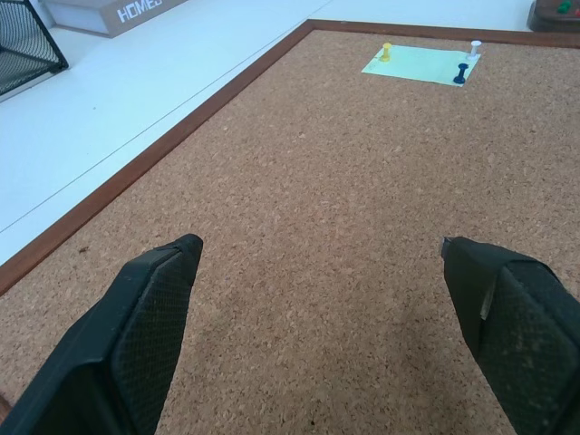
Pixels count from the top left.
I need to know which is nearer the camera, the spot at pixel (270, 174) or the spot at pixel (421, 63).
[a] the spot at pixel (421, 63)
[b] the spot at pixel (270, 174)
[b]
If I'm looking through this camera, how far away is the spot at pixel (458, 86)?
[a] 400 millimetres
[b] 243 millimetres
[b]
Between the spot at pixel (495, 232) and the spot at pixel (422, 174), how much farther out is the latter?
[a] 31 millimetres
[b] 15 millimetres
[a]
